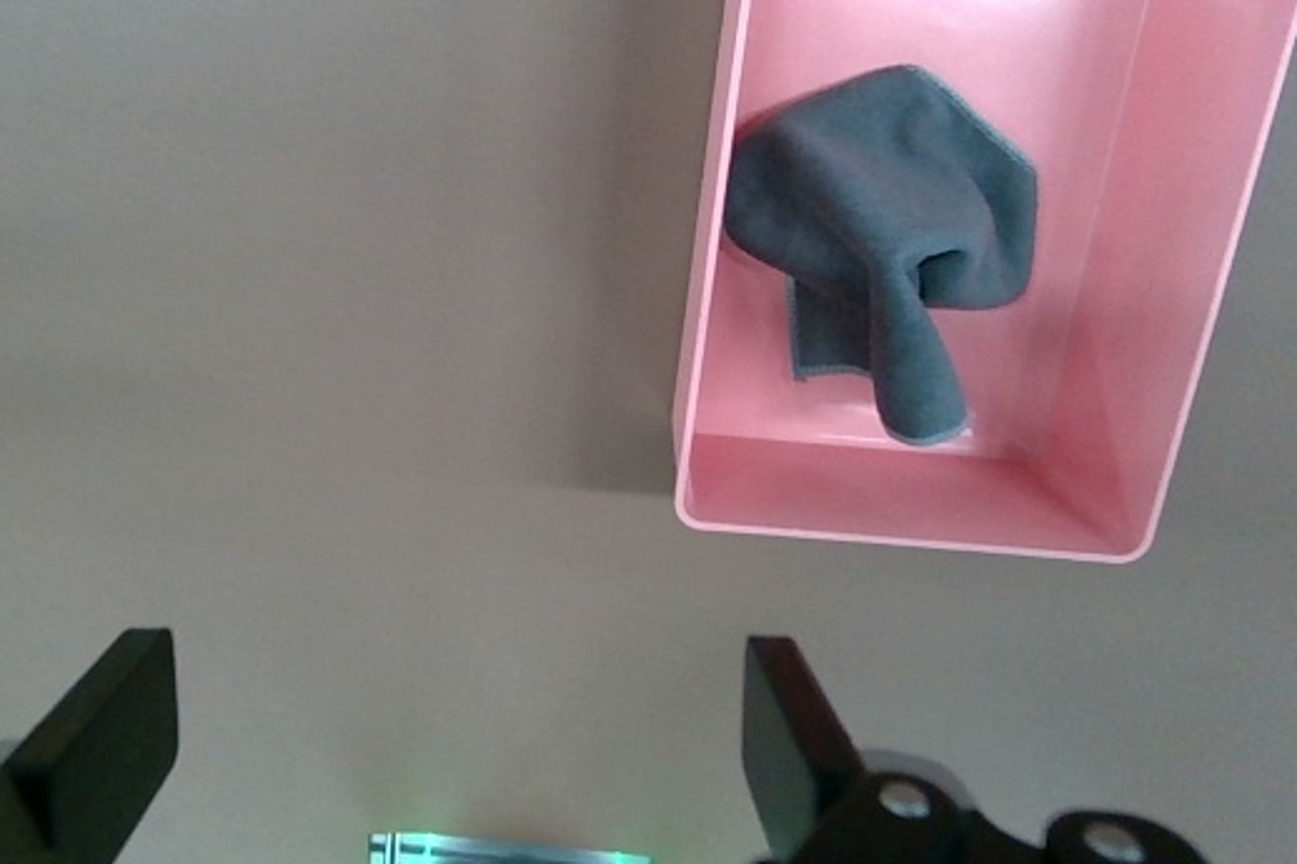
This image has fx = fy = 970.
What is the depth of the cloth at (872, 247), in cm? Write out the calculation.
True size ~ 17.3 cm
Opposite edges: (794, 375), (962, 102)
Apparent size = sqrt((962 - 794)**2 + (375 - 102)**2) = 321 px
Depth = focal length * true size / apparent size = 970 * 17.3 / 321 = 52.3 cm
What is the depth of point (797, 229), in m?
0.503
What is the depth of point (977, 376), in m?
0.566
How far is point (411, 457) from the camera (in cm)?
58.7
